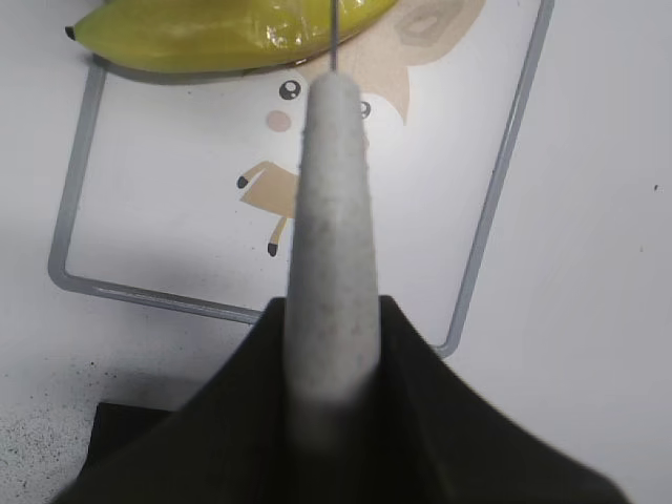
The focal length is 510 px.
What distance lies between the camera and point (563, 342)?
0.304m

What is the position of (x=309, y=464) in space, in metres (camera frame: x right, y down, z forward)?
(-0.005, 0.038, 0.084)

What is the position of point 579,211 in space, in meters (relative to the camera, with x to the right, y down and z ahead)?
(0.137, -0.012, 0.295)

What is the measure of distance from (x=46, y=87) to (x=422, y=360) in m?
0.237

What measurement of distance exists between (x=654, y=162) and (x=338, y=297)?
27.9 centimetres

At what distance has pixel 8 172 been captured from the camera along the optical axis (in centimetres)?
24.9

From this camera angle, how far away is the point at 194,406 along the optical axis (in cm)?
7.6

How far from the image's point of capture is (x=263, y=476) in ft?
0.220

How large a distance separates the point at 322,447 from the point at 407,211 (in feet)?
0.663

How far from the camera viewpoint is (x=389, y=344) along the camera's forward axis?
9.4 cm

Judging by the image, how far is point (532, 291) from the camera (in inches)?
11.71

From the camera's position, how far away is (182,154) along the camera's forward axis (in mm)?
255

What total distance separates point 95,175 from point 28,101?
0.046 metres

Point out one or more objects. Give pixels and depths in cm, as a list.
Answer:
- banana (221, 37): 22.3 cm
- handle (336, 210): 9.9 cm

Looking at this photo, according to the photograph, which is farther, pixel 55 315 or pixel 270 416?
pixel 55 315

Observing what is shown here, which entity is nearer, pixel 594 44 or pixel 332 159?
pixel 332 159

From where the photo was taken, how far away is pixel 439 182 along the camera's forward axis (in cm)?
27.8

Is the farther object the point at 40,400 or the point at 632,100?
the point at 632,100
